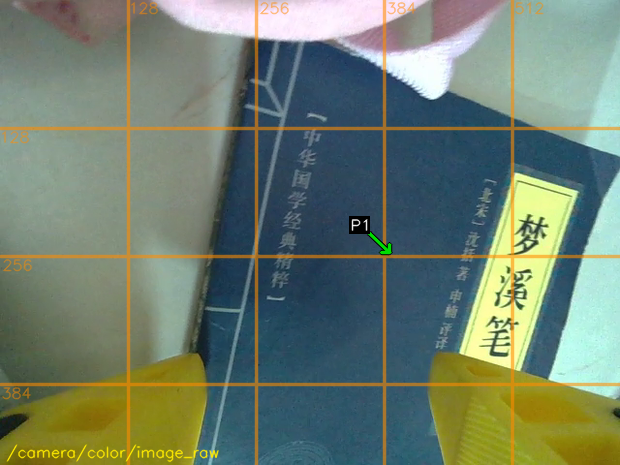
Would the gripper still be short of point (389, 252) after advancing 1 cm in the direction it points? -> yes
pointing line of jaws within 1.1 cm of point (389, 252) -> no
